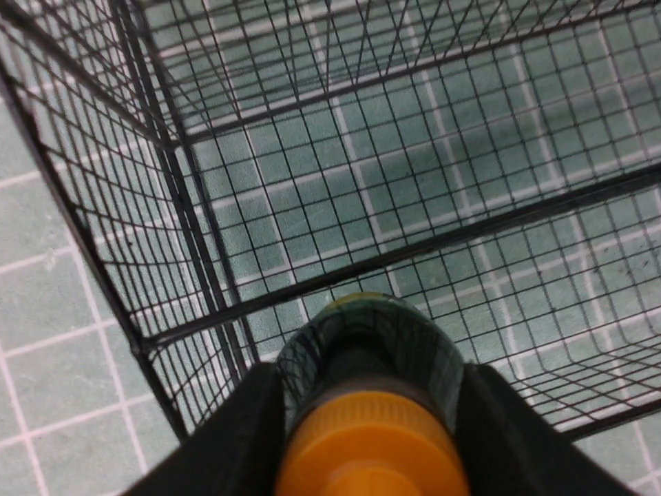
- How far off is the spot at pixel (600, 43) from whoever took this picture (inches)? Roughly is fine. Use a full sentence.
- The camera is separated from the spot at pixel (600, 43) by 13 inches.
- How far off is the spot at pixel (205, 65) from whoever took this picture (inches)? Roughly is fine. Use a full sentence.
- The camera is separated from the spot at pixel (205, 65) by 12 inches.
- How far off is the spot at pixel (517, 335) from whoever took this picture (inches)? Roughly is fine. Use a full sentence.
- The camera is separated from the spot at pixel (517, 335) by 12 inches.
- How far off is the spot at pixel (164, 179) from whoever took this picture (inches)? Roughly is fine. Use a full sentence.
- The camera is separated from the spot at pixel (164, 179) by 12 inches.
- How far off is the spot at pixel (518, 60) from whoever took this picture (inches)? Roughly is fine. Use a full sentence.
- The camera is separated from the spot at pixel (518, 60) by 13 inches.
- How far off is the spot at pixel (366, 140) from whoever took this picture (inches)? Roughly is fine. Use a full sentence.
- The camera is separated from the spot at pixel (366, 140) by 12 inches.
